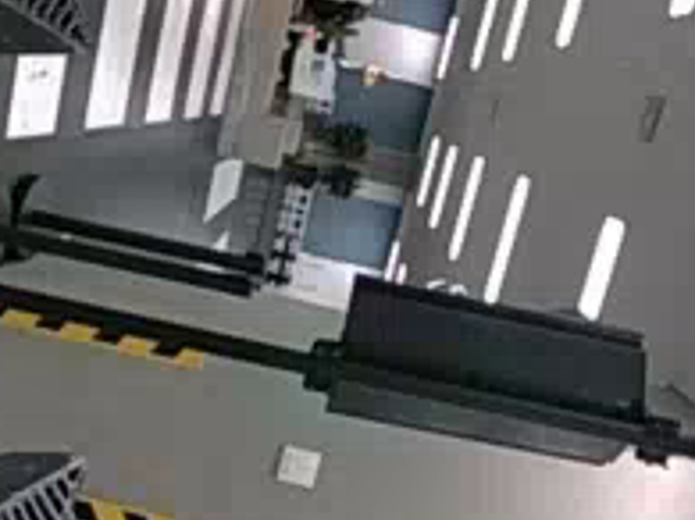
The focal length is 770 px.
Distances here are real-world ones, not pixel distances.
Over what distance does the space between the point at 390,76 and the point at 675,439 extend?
8.520 metres

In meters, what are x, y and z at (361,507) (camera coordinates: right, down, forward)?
(0.047, 0.808, 2.519)

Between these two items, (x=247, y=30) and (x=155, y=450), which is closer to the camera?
(x=155, y=450)

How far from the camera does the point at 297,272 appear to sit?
952.2cm

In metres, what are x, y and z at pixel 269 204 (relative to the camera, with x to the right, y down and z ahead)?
(-0.928, -0.659, 9.216)

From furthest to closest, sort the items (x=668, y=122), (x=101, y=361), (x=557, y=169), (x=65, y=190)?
1. (x=557, y=169)
2. (x=668, y=122)
3. (x=65, y=190)
4. (x=101, y=361)

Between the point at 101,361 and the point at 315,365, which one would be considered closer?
the point at 315,365

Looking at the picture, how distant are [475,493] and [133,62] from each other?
2478 mm

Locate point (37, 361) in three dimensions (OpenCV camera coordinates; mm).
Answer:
(-971, 319, 2434)

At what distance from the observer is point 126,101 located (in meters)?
3.662

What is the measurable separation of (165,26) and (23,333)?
2119 mm

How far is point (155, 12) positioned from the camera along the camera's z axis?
373.3cm

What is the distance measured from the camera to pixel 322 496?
8.245 feet

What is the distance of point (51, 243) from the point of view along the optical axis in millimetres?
2423

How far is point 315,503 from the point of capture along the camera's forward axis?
2.516m

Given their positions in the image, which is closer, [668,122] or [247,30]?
[668,122]

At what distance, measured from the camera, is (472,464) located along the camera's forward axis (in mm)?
2494

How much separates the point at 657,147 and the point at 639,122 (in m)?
0.378

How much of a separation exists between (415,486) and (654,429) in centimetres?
100.5

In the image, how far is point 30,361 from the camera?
243.5cm

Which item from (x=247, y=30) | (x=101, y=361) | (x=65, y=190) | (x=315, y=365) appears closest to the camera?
(x=315, y=365)

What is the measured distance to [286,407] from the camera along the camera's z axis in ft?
8.074

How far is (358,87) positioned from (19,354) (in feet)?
26.491
